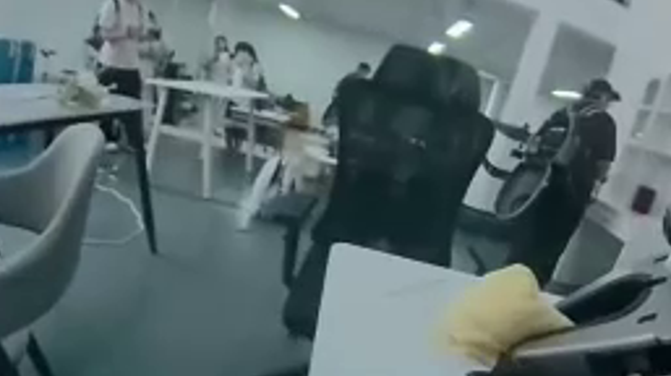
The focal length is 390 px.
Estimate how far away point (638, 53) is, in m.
3.21
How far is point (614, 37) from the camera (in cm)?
360.5
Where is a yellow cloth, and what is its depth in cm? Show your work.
Pixel: (499, 312)
Edges: (462, 352), (540, 291)
Apparent size = sqrt((540 - 462)^2 + (352 - 291)^2) = 99 px
Actual size ≈ 6.5 cm
Distance = focal length * actual size / apparent size = 390 * 6.5 / 99 = 25.6 cm
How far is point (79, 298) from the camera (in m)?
1.34
